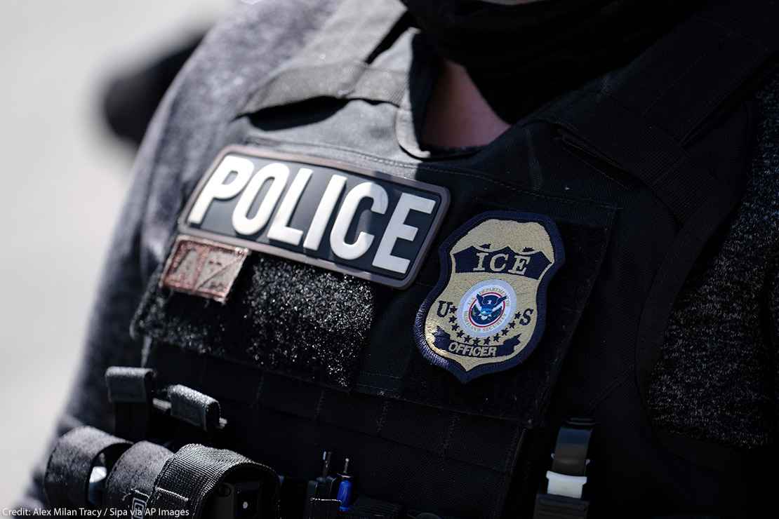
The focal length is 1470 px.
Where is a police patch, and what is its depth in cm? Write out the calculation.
Location: (318, 214)
Endpoints: (195, 193), (433, 233)
Span in pixels = sqrt((433 - 195)**2 + (233 - 193)**2) = 241 px
True span ~ 13.8 cm
Depth = focal length * true span / span in pixels = 1470 * 13.8 / 241 = 84.2 cm
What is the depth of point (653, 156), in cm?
77.1
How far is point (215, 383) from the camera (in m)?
0.851
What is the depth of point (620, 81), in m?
0.797
